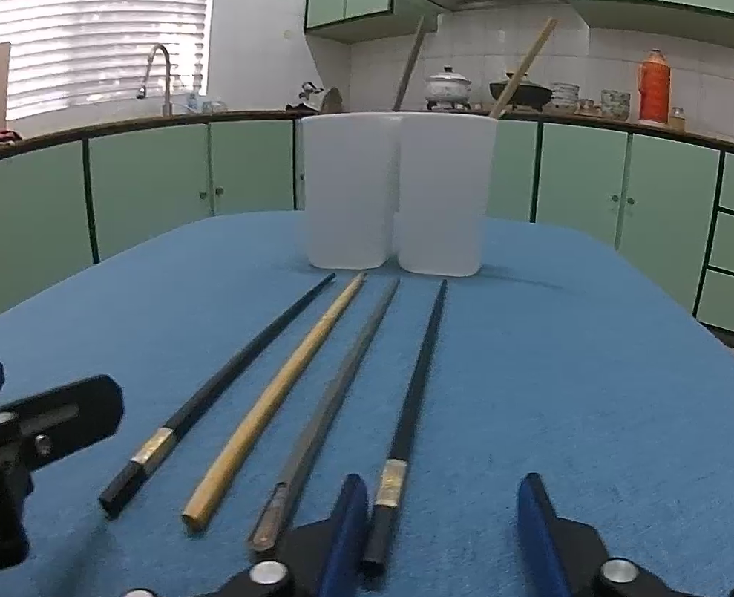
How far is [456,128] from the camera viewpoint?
11.93 inches

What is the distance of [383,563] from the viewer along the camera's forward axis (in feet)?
0.32

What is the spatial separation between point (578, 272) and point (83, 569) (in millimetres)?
381

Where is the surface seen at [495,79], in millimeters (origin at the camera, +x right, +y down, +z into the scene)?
(641, -1218, 2222)

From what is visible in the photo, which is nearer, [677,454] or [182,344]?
[677,454]

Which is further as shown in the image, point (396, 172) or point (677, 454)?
point (396, 172)

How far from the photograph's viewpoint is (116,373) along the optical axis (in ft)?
0.68

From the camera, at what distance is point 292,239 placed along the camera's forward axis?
0.48m

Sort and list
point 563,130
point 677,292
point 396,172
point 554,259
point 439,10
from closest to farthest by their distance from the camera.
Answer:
point 396,172 < point 554,259 < point 677,292 < point 563,130 < point 439,10

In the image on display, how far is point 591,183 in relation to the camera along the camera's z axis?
1.58 meters

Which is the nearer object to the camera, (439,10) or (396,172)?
(396,172)

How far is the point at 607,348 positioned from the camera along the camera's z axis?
0.705ft

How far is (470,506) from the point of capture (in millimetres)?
118

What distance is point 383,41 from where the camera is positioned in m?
2.58

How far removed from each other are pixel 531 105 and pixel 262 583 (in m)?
2.19

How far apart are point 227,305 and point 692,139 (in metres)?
1.69

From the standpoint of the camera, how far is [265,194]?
184.8 cm

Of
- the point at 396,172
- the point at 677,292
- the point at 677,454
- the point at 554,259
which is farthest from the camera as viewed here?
the point at 677,292

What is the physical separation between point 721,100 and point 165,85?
251.0 centimetres

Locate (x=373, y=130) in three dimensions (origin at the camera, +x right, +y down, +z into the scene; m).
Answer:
(0.001, -0.124, 0.321)

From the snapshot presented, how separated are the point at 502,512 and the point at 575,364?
109 mm

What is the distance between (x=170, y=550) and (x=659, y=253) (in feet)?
5.89

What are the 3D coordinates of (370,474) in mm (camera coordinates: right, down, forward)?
(0, 54, 134)
